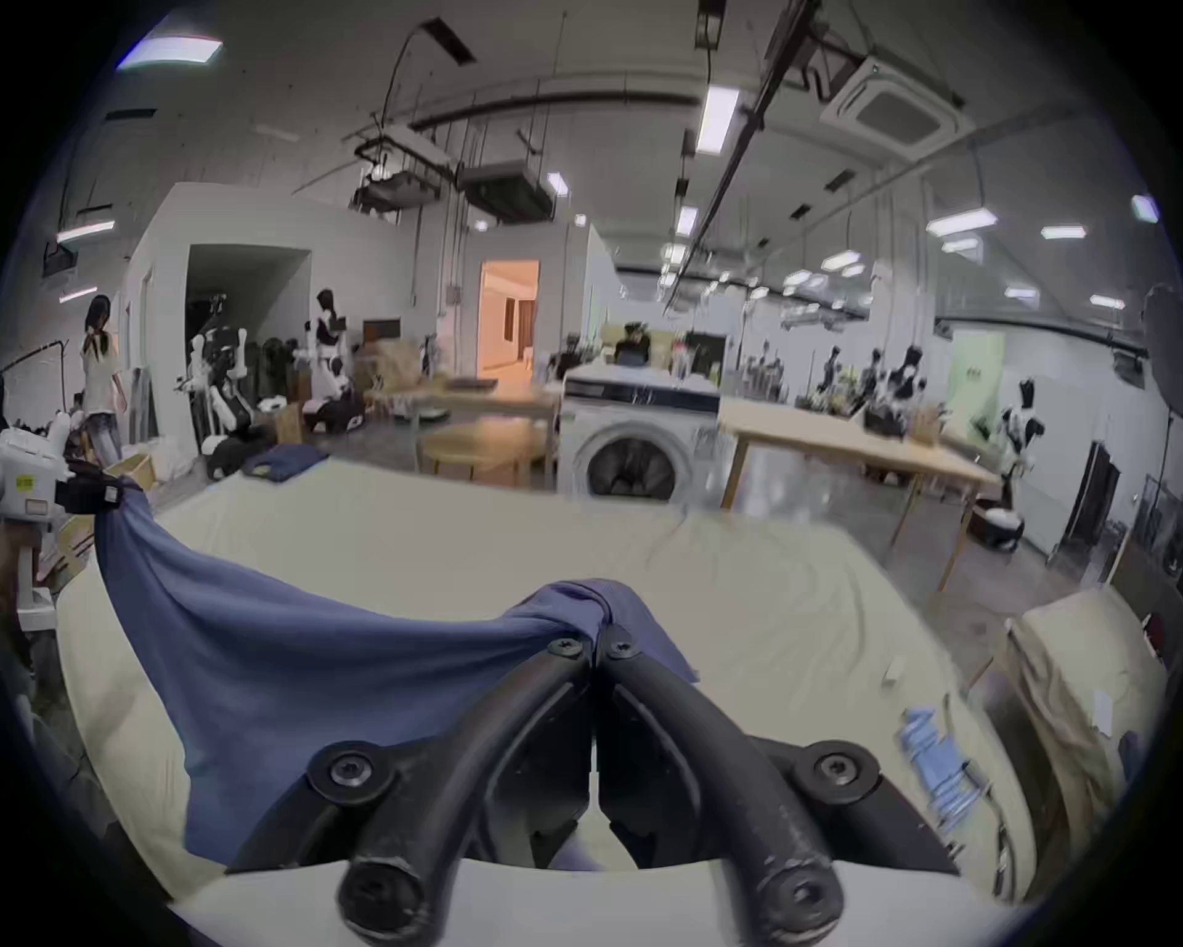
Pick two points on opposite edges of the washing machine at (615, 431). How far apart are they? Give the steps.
Physical span ≈ 58.5 cm
Endpoints: (560, 427), (718, 439)
Apparent span = √((718 − 560)² + (439 − 427)²) = 158 px
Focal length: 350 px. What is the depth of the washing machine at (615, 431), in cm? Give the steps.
Distance = focal length × physical span ÷ apparent span = 350 × 58.5 ÷ 158 = 129.6 cm
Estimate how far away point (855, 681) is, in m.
0.374
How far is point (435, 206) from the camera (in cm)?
444.6
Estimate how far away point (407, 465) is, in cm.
247.0
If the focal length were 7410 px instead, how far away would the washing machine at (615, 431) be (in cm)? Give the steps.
Distance = focal length × physical span ÷ apparent span = 7410 × 58.5 ÷ 158 = 2743.6 cm
